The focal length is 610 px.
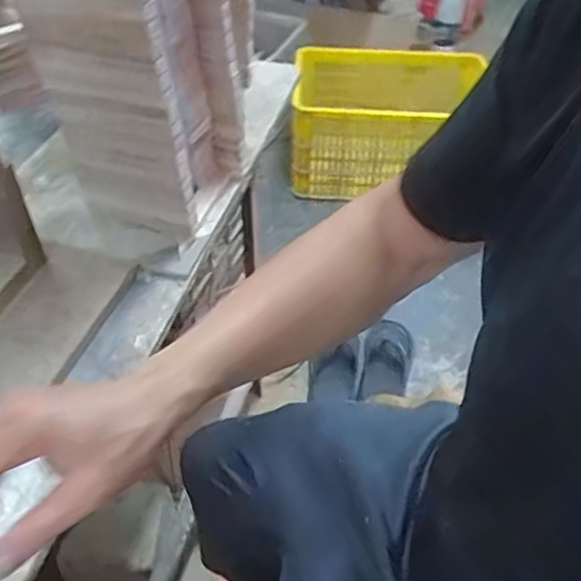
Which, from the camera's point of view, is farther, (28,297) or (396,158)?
(396,158)

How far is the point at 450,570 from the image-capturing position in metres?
0.37

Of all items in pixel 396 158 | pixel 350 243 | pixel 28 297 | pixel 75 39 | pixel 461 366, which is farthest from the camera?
pixel 396 158

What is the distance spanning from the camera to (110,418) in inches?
14.87

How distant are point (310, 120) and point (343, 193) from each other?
0.756ft

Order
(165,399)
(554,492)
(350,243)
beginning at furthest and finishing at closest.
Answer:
(350,243)
(165,399)
(554,492)

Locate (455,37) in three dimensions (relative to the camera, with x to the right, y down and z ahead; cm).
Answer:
(61.4, -94.1, 228.2)

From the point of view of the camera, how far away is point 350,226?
0.47 m

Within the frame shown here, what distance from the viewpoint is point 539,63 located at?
0.940 feet

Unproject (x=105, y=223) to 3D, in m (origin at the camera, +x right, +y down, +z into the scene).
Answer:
(-0.238, -0.086, 0.791)

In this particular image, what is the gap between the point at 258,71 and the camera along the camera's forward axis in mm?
964

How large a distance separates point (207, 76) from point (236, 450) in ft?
1.42

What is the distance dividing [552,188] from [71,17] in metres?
0.46

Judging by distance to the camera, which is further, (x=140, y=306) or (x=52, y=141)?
(x=52, y=141)

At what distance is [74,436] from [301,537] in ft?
1.10

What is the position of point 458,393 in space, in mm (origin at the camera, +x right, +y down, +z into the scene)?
(378, 231, 1378)

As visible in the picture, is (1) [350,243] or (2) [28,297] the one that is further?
(2) [28,297]

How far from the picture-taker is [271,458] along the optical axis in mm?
666

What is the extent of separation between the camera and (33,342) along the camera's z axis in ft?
2.03

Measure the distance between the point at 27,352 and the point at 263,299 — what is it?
0.967 ft

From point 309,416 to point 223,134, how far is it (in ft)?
1.21

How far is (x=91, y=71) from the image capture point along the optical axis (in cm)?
60.7

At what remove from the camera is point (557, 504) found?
0.949 ft
